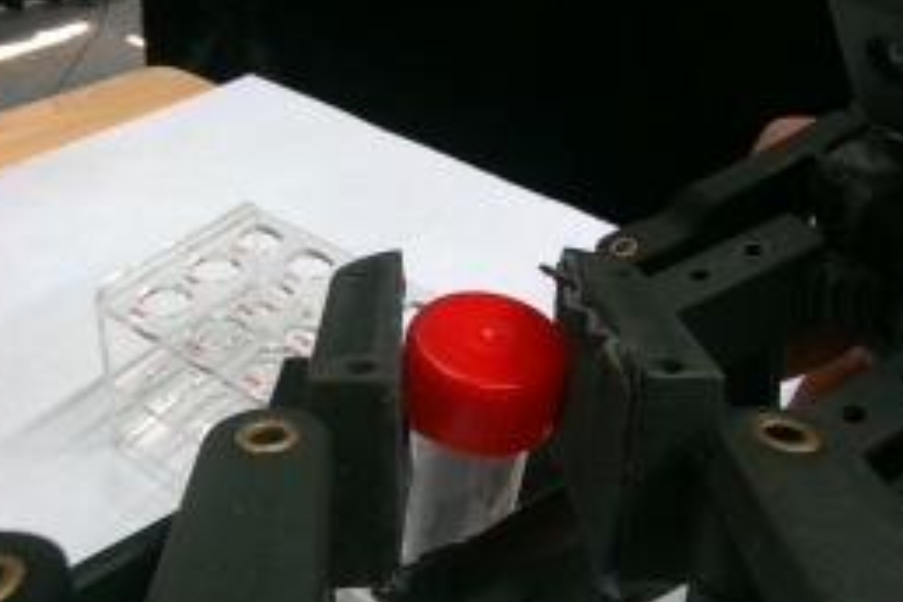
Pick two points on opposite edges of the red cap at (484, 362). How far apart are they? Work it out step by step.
True span ≈ 2.1 cm
Edges: (469, 454), (496, 295)
Span in the image = √((496 - 469)² + (454 - 295)²) = 161 px
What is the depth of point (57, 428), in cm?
29.3
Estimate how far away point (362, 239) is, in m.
0.422
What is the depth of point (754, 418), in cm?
7.3
